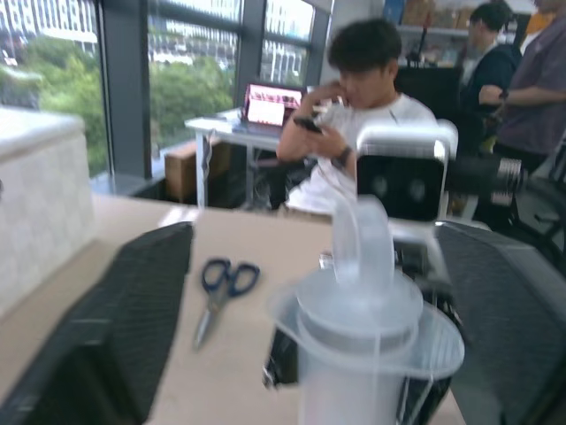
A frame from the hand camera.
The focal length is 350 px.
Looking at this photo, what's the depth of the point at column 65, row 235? 0.449 m
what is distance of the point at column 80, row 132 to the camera 0.441 m
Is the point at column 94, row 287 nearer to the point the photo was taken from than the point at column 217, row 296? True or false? true
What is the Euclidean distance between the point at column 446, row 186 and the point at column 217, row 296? 0.313 m
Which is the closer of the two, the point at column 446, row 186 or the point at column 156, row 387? the point at column 156, row 387
